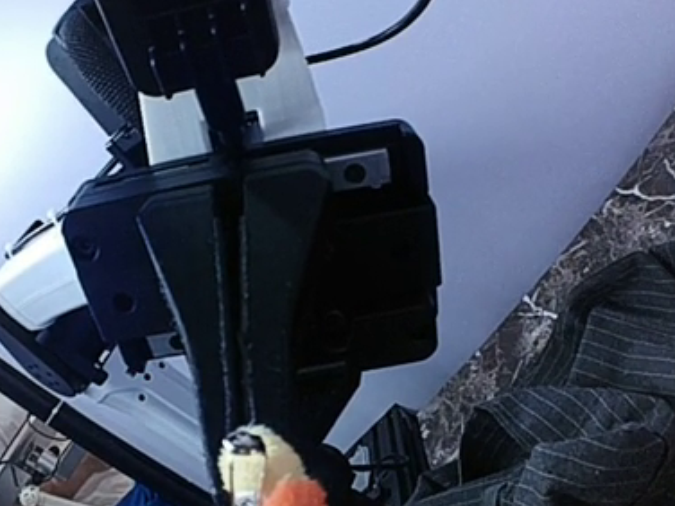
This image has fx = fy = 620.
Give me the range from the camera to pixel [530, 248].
Around 0.701 m.

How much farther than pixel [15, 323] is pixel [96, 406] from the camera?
It's 0.356 m farther away.

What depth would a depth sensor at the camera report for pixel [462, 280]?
0.715 m, roughly.

